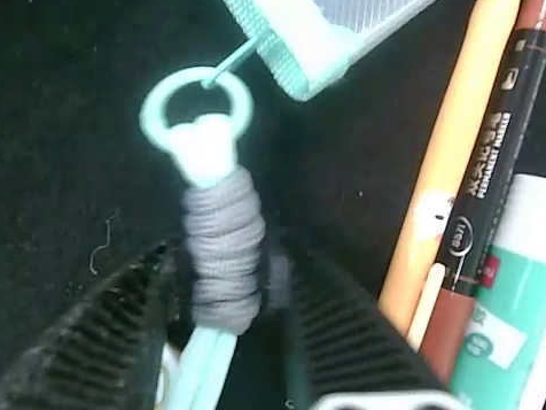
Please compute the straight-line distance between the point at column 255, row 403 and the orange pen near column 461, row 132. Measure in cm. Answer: 9.5
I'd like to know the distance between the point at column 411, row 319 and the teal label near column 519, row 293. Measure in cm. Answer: 2.9
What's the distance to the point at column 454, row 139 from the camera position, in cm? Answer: 14.6
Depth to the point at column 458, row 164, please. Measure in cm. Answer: 14.6
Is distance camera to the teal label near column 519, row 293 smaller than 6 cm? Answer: No
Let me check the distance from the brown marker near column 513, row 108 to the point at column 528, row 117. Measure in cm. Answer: 0.5
